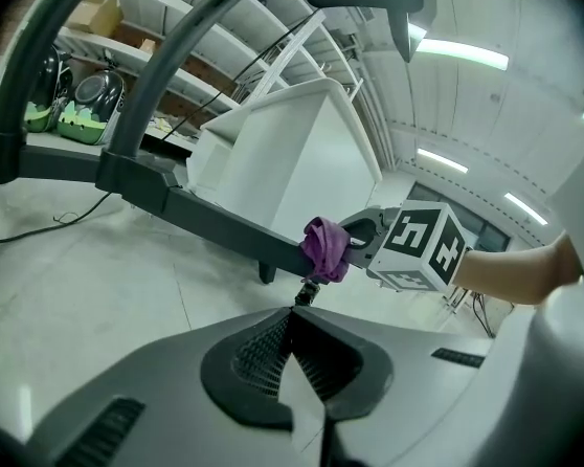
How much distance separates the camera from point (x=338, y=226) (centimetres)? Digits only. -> 25.6
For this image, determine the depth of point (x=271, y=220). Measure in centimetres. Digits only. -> 28.7
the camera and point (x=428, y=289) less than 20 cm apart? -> yes
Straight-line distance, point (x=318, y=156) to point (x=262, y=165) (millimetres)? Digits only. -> 124
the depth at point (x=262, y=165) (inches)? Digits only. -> 13.0
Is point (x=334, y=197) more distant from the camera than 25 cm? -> yes
